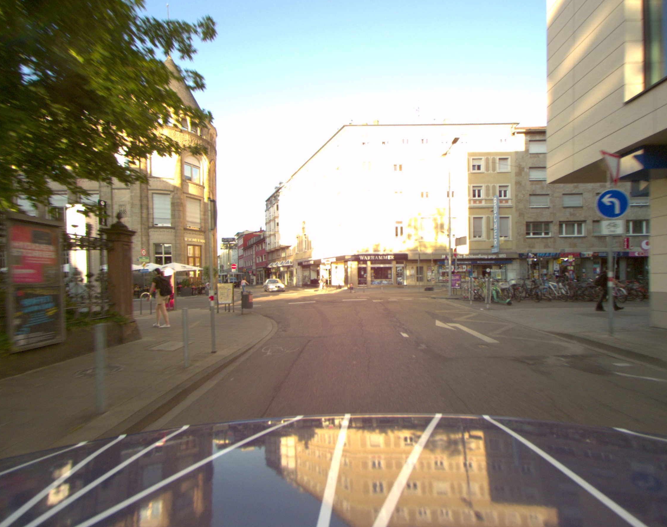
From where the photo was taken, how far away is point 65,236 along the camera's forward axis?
5.06 meters

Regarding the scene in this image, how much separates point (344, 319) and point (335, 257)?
20.6m

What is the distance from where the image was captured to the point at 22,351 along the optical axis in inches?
163

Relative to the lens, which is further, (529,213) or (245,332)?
(529,213)

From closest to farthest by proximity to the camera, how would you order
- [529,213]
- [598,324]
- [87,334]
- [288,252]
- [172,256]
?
[87,334], [598,324], [529,213], [172,256], [288,252]

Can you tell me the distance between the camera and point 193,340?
6.99m

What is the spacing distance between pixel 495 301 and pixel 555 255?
22090 mm

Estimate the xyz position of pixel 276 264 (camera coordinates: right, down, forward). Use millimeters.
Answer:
(-10097, 223, 49456)

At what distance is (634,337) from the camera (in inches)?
218

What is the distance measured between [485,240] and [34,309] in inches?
1254

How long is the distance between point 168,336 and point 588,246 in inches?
1486

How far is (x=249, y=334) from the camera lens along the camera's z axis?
781cm

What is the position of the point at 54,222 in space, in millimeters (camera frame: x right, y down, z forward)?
(-5321, -764, 5536)

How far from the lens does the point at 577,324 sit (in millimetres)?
7110

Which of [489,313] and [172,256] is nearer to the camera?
[489,313]

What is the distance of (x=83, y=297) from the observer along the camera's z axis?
5.28 meters

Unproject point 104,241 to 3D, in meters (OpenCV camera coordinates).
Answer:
(-4.66, -0.44, 5.84)

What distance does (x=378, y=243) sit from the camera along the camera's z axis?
28.8m

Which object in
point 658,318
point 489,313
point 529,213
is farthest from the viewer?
point 529,213

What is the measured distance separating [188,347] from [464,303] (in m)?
12.1

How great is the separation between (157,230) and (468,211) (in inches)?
1321

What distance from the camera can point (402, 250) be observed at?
28.6 metres

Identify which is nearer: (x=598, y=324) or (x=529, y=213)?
(x=598, y=324)
